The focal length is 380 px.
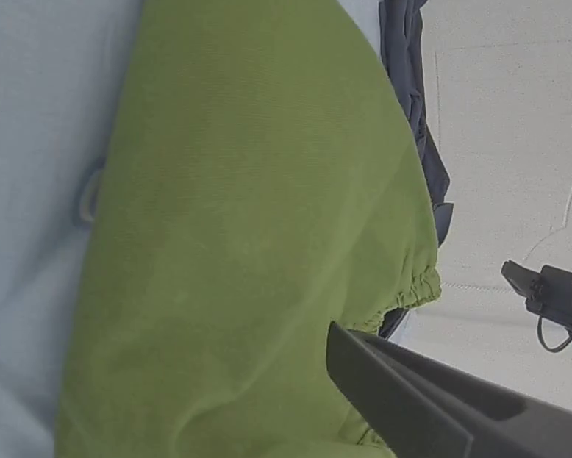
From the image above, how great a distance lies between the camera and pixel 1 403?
2.96 inches

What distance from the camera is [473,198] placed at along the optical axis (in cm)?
87.5

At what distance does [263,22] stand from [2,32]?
0.07m

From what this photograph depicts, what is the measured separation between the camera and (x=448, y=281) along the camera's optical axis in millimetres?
903

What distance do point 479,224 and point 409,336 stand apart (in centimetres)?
29.2

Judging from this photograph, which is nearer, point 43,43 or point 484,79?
point 43,43

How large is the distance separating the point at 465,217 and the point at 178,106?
2.978 feet

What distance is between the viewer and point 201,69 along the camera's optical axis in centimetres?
8.6

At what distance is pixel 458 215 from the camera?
89.2 cm

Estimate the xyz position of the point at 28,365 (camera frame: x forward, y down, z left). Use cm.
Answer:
(8.2, 3.8, 6.2)

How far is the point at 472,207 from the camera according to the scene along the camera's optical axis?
34.53 inches

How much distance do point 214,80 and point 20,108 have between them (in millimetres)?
48

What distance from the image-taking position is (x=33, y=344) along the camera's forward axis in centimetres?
8.2

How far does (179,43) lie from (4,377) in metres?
0.10

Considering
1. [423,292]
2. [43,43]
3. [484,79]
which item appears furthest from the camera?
[484,79]

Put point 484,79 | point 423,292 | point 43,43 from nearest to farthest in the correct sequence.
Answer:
point 43,43, point 423,292, point 484,79

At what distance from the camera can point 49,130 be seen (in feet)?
0.26

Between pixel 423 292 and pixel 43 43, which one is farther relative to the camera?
pixel 423 292

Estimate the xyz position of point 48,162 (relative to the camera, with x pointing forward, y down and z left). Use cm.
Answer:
(7.9, -1.5, 5.7)

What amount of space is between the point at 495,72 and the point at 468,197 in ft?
0.95

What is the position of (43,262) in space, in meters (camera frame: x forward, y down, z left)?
(0.082, 0.011, 0.058)

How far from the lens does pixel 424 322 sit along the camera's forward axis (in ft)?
3.02
